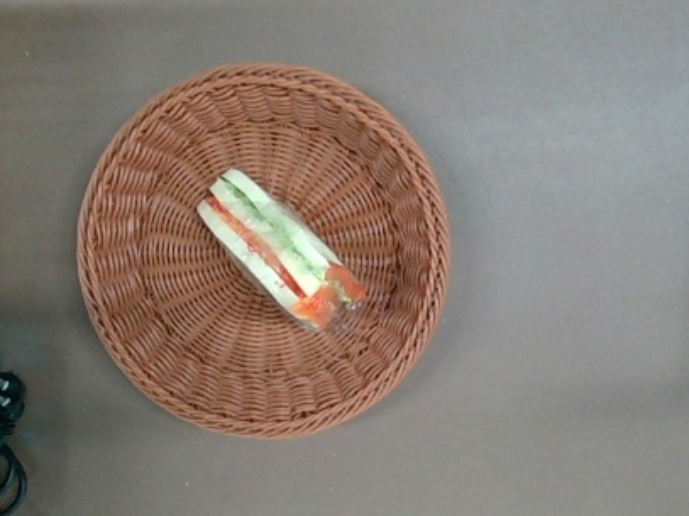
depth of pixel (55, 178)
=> Roughly 559 mm from the viewpoint.
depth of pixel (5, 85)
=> Roughly 551 mm from the viewpoint.
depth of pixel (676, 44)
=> Roughly 561 mm from the viewpoint.
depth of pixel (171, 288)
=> Roughly 556 mm from the viewpoint.
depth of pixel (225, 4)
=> Roughly 550 mm from the viewpoint.
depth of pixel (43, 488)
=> Roughly 586 mm from the viewpoint.
